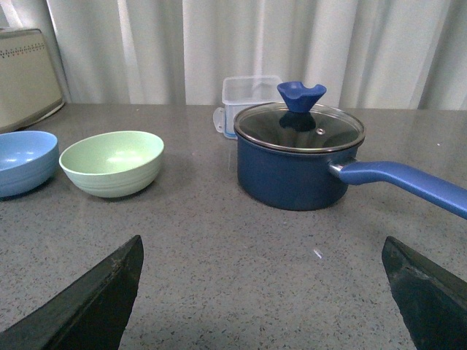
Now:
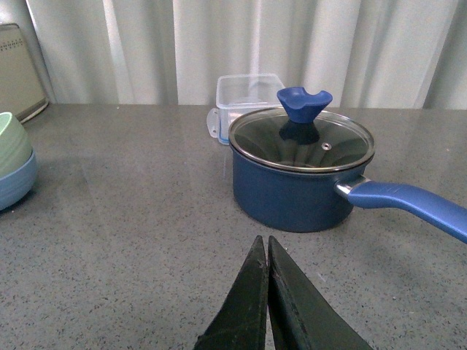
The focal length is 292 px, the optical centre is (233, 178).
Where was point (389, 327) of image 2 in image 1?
[374, 284]
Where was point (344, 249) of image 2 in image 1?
[337, 224]
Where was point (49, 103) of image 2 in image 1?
[66, 102]
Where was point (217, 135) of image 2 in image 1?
[222, 131]
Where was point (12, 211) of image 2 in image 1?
[38, 192]
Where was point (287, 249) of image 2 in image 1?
[285, 224]
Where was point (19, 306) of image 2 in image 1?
[50, 265]
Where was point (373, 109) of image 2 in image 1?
[370, 109]
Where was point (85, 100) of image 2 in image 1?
[98, 100]
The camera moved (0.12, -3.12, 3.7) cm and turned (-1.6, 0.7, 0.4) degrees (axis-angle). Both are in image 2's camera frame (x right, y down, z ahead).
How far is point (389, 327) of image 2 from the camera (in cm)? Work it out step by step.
Same point in image 1: (374, 284)
Lens distortion: small
Corrected for the turn = (374, 284) rotated by (1.6, -0.7, -0.4) degrees = (369, 273)
Disparity in y = 273 - 327 = -54 px
Pixels from centre = 273 - 178 = 95 px
Depth = (focal length * move down - pixels from centre * move ahead) / disparity = (292 * (-3.12) - 95 * 3.7) / (-54) = (-911.04 - 351.5) / (-54) = -1262.54 / (-54) = 23.4 cm
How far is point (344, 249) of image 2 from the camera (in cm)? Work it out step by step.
Same point in image 1: (337, 224)
Lens distortion: small
Corrected for the turn = (337, 224) rotated by (1.6, -0.7, -0.4) degrees = (333, 215)
Disparity in y = 215 - 249 = -34 px
Pixels from centre = 215 - 178 = 37 px
Depth = (focal length * move down - pixels from centre * move ahead) / disparity = (292 * (-3.12) - 37 * 3.7) / (-34) = (-911.04 - 136.9) / (-34) = -1047.94 / (-34) = 30.8 cm
